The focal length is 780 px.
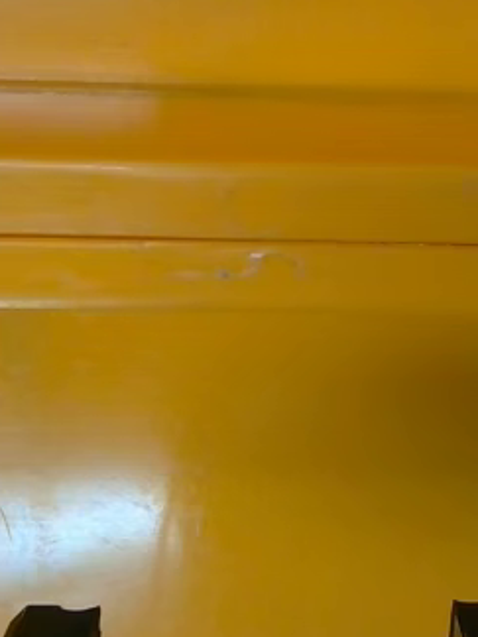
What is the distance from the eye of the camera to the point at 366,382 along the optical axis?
231mm

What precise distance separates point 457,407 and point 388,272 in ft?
0.325

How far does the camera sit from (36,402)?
0.776 feet

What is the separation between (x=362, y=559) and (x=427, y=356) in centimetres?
7.6

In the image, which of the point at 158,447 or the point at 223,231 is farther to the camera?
the point at 158,447

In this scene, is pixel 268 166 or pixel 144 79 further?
pixel 144 79

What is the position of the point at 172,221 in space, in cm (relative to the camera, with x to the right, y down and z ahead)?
(-1.3, -1.9, 14.7)

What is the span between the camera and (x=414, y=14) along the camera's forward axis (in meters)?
0.188

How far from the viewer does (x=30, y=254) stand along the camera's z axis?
15.1 centimetres

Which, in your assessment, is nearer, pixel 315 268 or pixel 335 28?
pixel 315 268

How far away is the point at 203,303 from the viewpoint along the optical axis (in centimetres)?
15.3

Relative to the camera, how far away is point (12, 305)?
0.510 ft

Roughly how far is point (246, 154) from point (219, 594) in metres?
0.170

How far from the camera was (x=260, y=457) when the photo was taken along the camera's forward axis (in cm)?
24.3

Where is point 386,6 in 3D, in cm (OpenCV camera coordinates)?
(3.7, -7.8, 18.7)

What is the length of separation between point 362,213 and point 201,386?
10.2cm

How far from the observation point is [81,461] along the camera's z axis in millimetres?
244

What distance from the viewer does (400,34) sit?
7.47 inches

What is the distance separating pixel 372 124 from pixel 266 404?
0.313ft

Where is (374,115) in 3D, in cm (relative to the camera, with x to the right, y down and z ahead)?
(3.3, -5.0, 18.4)

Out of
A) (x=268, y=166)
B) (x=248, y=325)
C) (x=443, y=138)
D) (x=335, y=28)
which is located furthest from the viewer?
(x=248, y=325)

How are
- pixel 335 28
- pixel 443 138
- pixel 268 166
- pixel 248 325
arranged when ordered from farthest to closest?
pixel 248 325, pixel 335 28, pixel 443 138, pixel 268 166

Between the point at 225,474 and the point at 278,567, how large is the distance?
0.131 feet
